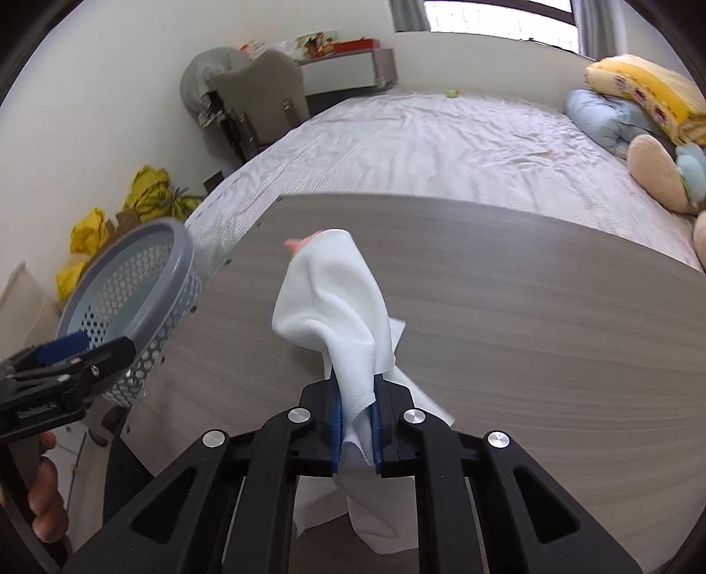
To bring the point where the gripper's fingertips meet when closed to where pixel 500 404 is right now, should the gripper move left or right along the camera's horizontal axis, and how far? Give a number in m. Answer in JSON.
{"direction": "right", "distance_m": 0.077}

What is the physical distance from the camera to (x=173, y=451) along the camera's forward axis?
13.2 cm

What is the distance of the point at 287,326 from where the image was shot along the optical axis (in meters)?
0.14

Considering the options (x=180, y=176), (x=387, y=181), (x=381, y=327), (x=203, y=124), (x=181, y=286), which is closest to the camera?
(x=381, y=327)

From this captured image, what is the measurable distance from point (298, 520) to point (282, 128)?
138.0cm

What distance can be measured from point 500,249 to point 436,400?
13.1 cm

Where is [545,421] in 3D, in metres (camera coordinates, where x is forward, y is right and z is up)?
(0.109, 0.104, -0.065)

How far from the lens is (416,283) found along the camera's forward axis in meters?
0.18

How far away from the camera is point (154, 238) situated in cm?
31.4

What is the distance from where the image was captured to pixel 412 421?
7.5 centimetres

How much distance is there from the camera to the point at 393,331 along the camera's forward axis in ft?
0.54

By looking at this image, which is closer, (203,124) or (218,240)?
(218,240)

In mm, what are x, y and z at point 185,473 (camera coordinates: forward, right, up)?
(50, -44, -44)

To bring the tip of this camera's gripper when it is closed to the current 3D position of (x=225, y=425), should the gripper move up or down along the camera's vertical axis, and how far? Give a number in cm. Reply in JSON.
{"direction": "down", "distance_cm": 4.0}

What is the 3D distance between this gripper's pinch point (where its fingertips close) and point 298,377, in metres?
0.04

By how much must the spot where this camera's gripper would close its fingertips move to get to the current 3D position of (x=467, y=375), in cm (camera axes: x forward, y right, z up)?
(0.8, 6.2, -0.4)

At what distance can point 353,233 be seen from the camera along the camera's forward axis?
230 mm

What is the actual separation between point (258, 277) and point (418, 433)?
0.620 feet

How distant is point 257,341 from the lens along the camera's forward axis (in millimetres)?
178

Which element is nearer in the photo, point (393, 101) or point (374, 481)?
point (374, 481)

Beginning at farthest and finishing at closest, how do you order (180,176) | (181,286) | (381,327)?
(180,176) > (181,286) > (381,327)

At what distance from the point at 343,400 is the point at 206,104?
1.59 metres

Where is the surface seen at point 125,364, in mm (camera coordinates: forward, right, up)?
(120, -142, -39)

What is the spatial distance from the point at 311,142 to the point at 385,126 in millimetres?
232

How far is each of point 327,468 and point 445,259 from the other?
0.552 feet

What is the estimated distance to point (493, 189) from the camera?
40.4cm

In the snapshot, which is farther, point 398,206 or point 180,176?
point 180,176
